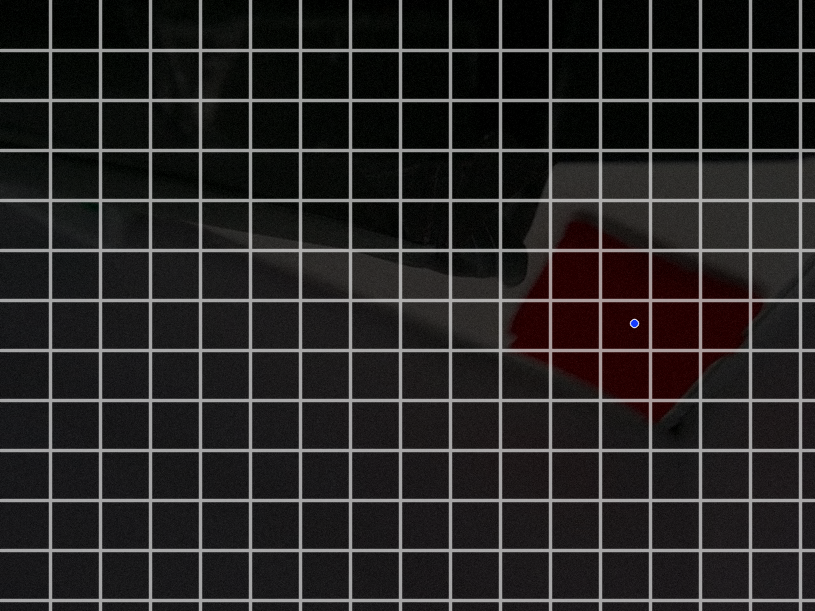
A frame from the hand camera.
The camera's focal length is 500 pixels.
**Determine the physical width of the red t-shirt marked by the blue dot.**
roughly 23.6 centimetres

